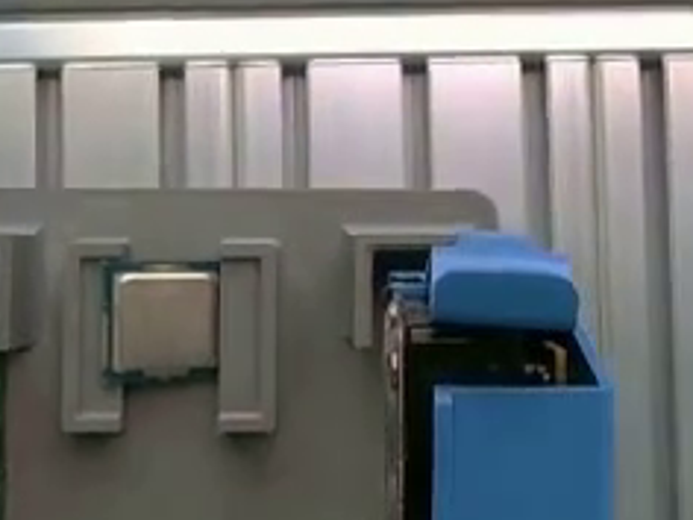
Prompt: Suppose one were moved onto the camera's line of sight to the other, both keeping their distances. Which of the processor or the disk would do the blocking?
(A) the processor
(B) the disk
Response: B

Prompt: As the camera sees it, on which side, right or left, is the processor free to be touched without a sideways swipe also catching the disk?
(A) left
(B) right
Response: A

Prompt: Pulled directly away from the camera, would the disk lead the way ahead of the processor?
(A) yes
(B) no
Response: B

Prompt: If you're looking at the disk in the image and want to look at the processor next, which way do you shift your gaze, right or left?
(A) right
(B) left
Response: B

